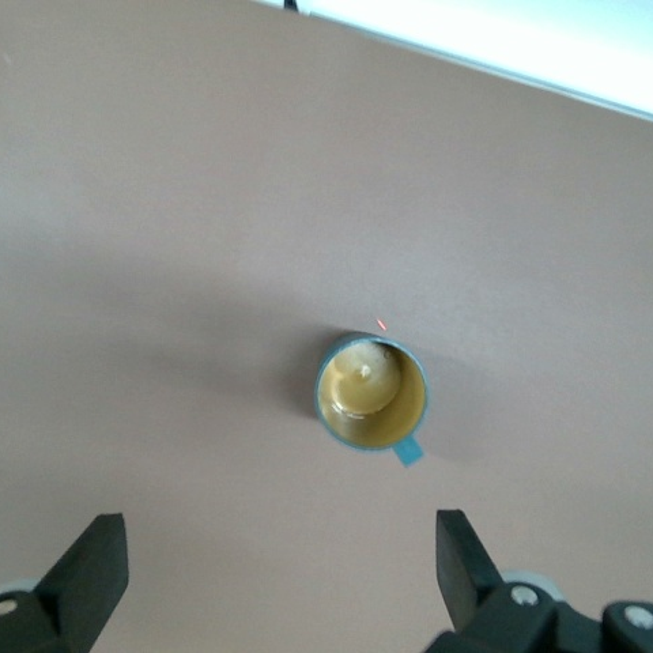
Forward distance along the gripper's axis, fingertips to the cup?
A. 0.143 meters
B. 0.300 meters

B. 0.300 meters

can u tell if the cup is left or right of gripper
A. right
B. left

A. right

